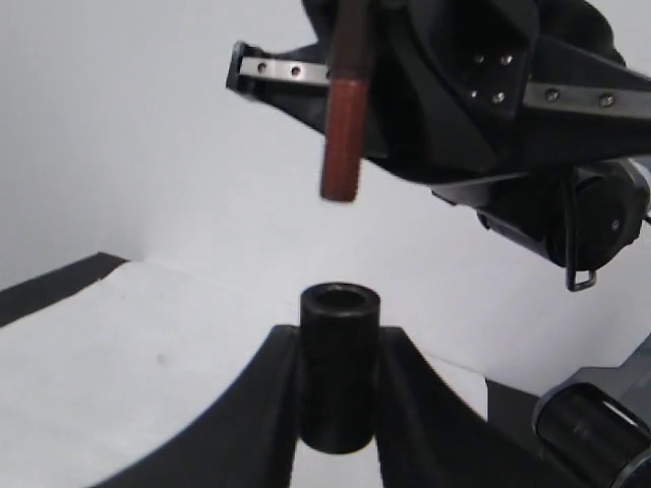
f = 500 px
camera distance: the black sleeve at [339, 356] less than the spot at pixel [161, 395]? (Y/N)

Y

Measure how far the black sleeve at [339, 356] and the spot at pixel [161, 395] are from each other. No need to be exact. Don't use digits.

fifty-one centimetres

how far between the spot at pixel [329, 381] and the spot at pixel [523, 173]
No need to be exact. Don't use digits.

ten centimetres

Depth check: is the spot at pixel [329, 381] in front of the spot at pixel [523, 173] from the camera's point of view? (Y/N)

Y

